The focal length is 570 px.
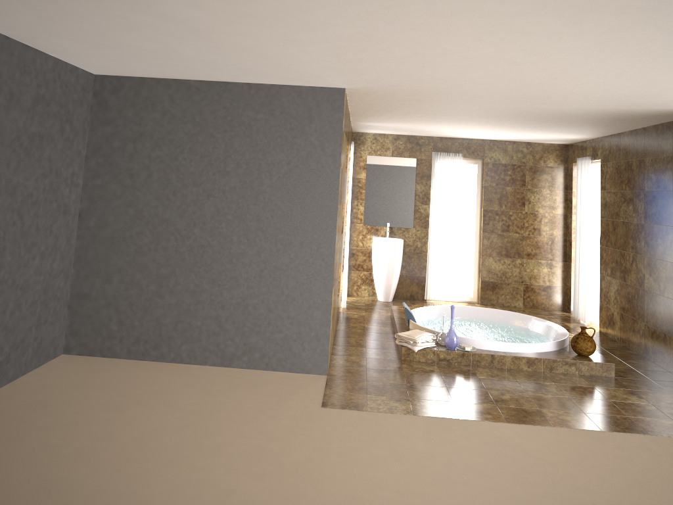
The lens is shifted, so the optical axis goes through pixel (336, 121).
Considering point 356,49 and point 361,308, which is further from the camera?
point 361,308

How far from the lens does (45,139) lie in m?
4.52

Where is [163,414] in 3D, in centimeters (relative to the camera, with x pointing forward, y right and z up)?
(384, -117, -198)

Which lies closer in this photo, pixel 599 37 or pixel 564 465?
pixel 599 37

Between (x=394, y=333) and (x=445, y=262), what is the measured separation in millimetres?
2368

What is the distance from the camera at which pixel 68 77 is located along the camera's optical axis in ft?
15.8

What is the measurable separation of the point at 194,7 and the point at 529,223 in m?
7.06

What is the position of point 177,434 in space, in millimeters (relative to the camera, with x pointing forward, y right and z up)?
(3560, -999, -1958)

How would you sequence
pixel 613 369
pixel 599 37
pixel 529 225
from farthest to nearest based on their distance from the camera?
1. pixel 529 225
2. pixel 613 369
3. pixel 599 37

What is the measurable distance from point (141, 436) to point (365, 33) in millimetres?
2820

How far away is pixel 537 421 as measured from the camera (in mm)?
4133

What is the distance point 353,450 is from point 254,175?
2373 mm

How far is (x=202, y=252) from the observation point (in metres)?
5.03

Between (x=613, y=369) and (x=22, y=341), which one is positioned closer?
(x=22, y=341)

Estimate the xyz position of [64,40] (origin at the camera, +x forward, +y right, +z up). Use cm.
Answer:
(399, -191, 57)

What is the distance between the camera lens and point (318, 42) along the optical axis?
3.60 meters

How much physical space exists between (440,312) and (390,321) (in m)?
0.64

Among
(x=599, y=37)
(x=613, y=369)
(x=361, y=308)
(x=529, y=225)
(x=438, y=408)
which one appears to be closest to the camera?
(x=599, y=37)

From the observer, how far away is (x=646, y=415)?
4.39 meters

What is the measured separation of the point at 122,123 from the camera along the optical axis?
205 inches

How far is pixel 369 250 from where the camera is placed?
28.6 feet

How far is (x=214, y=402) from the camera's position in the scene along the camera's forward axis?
162 inches

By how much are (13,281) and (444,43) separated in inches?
140
